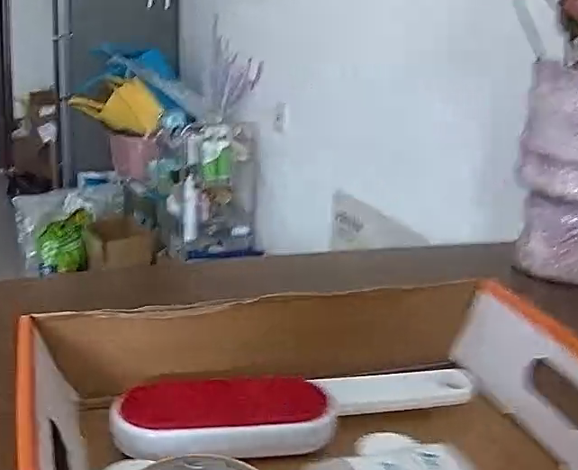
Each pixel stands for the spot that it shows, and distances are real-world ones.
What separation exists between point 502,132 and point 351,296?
812 mm

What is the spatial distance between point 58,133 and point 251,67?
4.078 feet

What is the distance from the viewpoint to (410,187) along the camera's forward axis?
55.54 inches

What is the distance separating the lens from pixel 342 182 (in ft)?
5.54

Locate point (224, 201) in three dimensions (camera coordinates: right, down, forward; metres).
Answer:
(-0.208, -0.111, 2.193)

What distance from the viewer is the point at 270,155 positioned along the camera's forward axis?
2089mm

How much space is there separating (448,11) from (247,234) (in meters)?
1.17

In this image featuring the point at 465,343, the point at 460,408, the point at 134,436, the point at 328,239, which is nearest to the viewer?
the point at 134,436

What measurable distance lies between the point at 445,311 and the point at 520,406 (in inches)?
3.56

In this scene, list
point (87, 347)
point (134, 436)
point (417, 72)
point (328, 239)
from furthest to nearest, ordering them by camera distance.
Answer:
point (328, 239) > point (417, 72) > point (87, 347) > point (134, 436)

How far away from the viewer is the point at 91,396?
0.40 meters

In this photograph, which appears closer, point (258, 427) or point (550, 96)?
point (258, 427)

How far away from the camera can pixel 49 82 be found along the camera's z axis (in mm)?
4290

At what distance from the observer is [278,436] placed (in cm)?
35.6

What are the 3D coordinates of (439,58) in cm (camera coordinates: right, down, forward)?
(30.2, -35.6, 128.9)

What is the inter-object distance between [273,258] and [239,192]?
1.54 m

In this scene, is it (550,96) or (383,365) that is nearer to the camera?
(383,365)

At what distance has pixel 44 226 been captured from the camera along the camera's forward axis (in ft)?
8.48

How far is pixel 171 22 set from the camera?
2948 millimetres

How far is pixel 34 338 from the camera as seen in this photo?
358 mm

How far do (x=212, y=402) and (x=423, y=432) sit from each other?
0.444ft

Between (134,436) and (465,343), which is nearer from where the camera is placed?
(134,436)

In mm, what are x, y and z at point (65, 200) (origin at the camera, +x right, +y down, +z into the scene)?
(-924, -161, 2706)
